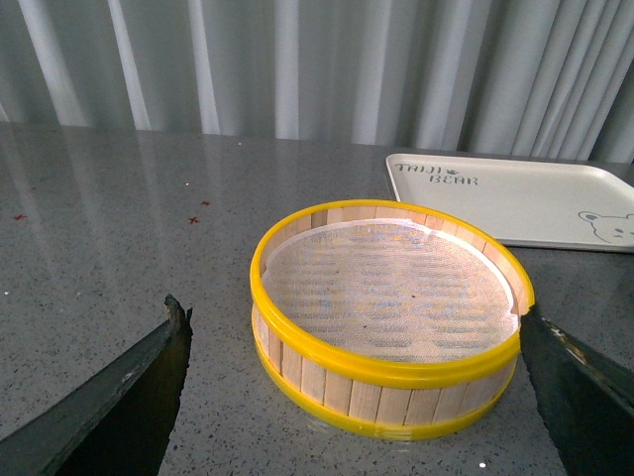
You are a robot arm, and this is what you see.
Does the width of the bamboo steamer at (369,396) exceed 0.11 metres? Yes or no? yes
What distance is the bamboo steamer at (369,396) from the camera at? That's 235 millimetres.
